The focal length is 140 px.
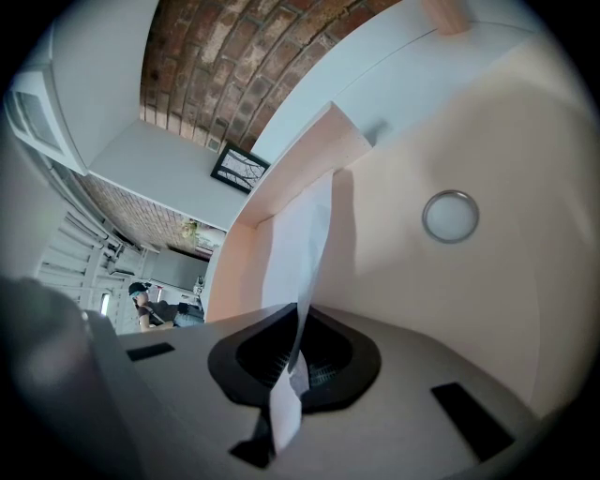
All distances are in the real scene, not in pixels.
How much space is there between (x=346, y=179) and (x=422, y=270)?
100mm

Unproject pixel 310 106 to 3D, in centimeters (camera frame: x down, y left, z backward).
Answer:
(-29.8, -2.4, -25.8)

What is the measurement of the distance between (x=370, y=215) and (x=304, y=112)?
0.332 m

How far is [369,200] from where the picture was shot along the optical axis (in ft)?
0.325

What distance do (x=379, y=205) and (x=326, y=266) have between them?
0.061 metres

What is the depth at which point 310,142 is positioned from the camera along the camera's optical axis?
101mm

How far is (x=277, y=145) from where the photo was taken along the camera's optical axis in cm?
36.1

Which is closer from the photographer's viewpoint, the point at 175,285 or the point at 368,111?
the point at 368,111

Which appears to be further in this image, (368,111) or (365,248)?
(368,111)

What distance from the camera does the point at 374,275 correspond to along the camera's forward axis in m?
0.079

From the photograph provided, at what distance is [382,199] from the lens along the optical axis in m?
0.090

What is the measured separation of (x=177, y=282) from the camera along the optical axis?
1653mm

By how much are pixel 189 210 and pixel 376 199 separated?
39.8 cm

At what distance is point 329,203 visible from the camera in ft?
0.435

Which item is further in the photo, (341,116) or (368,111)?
(368,111)

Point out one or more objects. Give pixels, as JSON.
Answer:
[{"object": "metal ring", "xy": [451, 214]}]

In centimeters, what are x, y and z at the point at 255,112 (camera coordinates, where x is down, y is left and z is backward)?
(-37.3, 13.4, -33.5)

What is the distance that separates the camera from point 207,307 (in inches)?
5.73
